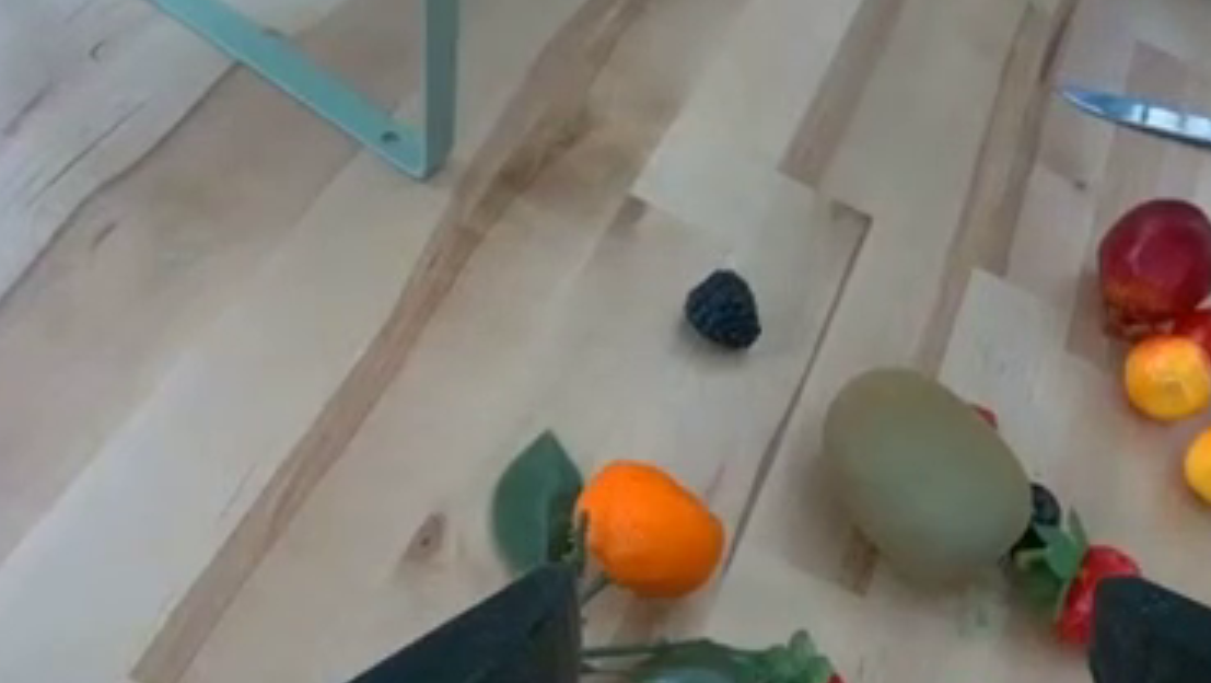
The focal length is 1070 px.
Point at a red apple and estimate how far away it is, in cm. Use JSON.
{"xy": [1166, 257], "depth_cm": 40.2}
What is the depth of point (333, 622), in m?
0.29
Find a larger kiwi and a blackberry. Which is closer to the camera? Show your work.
Larger kiwi: at (927, 471), depth ≈ 31.9 cm
Blackberry: at (720, 313), depth ≈ 35.7 cm
Compare the depths: 31.9 < 35.7
Closer: larger kiwi
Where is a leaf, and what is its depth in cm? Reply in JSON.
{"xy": [536, 504], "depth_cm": 31.6}
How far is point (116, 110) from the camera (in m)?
0.35
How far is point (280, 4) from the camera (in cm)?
39.3
